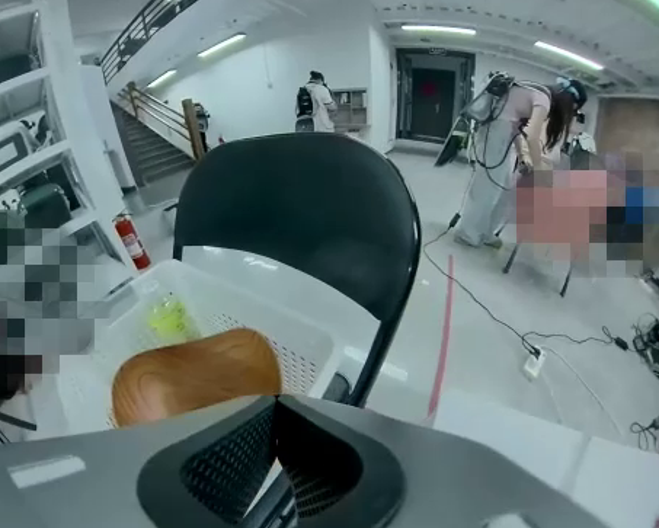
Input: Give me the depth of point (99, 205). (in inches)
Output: About 38.0 in from the camera.
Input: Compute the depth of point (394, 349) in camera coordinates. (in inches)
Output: Roughly 35.8 in from the viewpoint.
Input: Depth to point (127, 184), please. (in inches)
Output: Looks like 95.0 in.
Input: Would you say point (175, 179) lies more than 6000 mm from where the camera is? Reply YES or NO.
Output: NO
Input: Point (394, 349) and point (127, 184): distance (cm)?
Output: Approximately 400.3 cm.
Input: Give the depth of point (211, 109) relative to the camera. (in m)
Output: Estimated at 4.067 m.
